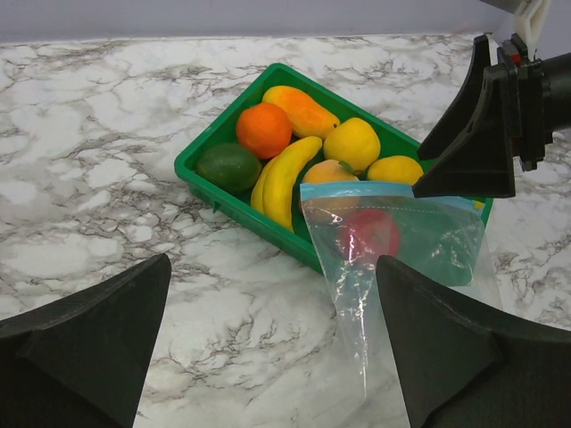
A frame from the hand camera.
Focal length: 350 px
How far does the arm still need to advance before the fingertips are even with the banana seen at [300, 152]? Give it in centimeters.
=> 26.7 centimeters.
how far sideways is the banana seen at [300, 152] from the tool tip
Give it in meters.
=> Right: 0.022 meters.
